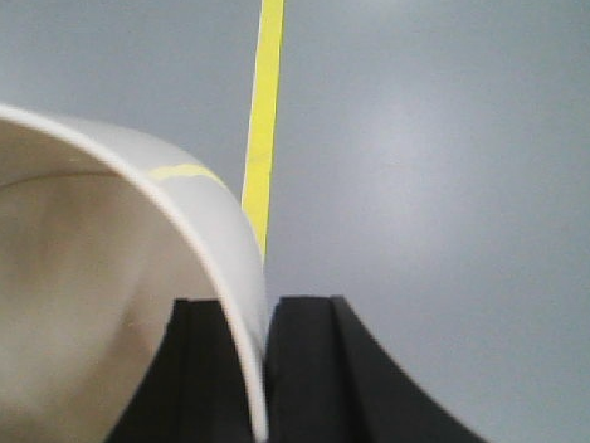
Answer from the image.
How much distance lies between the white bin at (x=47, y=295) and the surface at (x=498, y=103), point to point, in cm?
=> about 137.1 cm
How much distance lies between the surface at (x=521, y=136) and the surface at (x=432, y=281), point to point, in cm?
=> about 42.5 cm
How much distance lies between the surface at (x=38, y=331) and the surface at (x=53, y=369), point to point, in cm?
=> about 1.3 cm
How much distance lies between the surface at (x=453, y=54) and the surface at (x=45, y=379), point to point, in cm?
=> about 144.0 cm
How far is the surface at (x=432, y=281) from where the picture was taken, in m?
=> about 1.192 m
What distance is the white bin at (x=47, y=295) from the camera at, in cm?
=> about 19.8 cm
